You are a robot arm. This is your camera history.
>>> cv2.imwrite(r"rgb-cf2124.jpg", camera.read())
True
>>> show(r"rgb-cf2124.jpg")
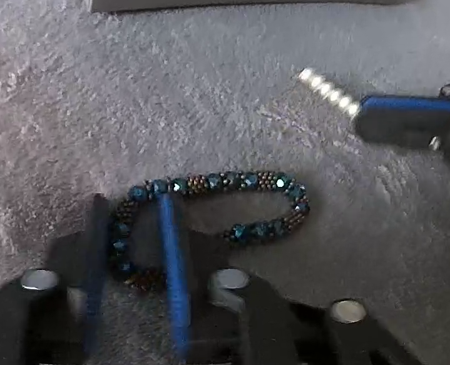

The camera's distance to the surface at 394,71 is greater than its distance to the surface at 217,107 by 0.075m.
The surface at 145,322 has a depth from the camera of 0.102m.
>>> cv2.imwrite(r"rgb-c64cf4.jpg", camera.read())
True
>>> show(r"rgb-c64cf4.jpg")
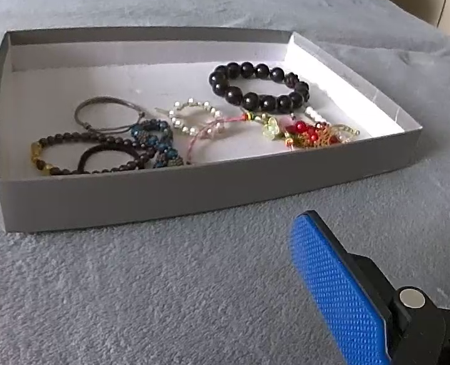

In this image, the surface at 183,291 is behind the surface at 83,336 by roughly 0.030m.
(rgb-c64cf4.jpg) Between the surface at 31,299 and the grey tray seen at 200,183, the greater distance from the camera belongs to the grey tray seen at 200,183.
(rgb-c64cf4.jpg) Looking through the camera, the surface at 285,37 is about 0.391m away.
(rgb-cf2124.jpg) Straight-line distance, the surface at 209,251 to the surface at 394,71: 0.201m.
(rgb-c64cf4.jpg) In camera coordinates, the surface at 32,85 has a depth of 0.268m.
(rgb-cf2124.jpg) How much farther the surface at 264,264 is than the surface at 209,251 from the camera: 0.028m.
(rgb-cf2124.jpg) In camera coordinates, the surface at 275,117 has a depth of 0.167m.
